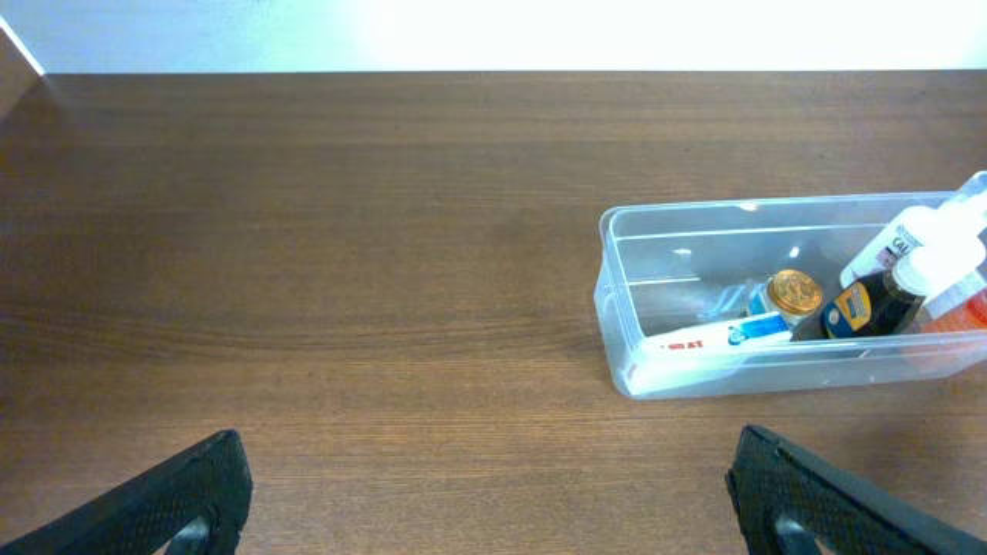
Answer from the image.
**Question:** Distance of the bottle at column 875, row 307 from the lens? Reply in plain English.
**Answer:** Maybe 382 mm.

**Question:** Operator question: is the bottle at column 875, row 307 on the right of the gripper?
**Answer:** Yes.

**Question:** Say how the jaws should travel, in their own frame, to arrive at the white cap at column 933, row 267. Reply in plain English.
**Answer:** You'd move 309 mm to the right, 74 mm down and 247 mm forward.

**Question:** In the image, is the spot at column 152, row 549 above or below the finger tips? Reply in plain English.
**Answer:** The spot at column 152, row 549 appears below the finger tips in the image.

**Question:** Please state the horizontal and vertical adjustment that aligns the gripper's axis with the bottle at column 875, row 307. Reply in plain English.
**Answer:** The alignment correction needed for the bottle at column 875, row 307 in the gripper's own frame is 293 mm to the right and 116 mm down.

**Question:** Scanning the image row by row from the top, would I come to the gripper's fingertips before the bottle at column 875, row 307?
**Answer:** No.

